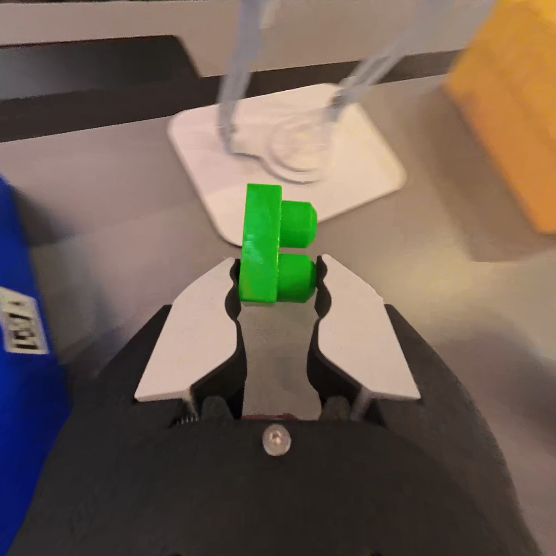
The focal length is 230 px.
From the viewpoint of this photo, the spot at [152, 147] is 227 millimeters away.
Between the spot at [9, 394] and the spot at [484, 270], the lens is nearest to the spot at [9, 394].
The spot at [312, 494] sits 42 millimeters from the camera.
Of the spot at [287, 277] and the spot at [505, 297], the one with the larger depth is the spot at [505, 297].
In this image, the depth of the spot at [455, 346] is roughly 226 millimeters.
